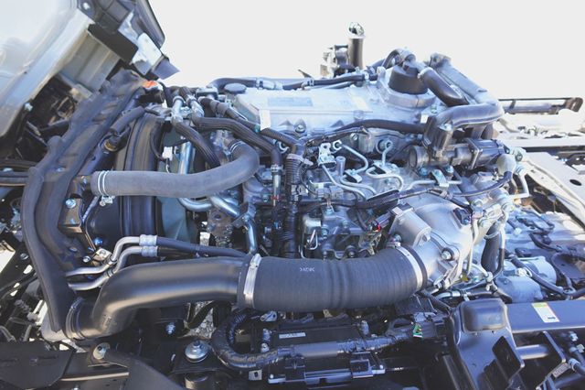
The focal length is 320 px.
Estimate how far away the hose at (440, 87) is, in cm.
69.0
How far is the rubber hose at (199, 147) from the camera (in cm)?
69.0
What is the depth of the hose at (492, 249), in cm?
66.0
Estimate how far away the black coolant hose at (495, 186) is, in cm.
59.0
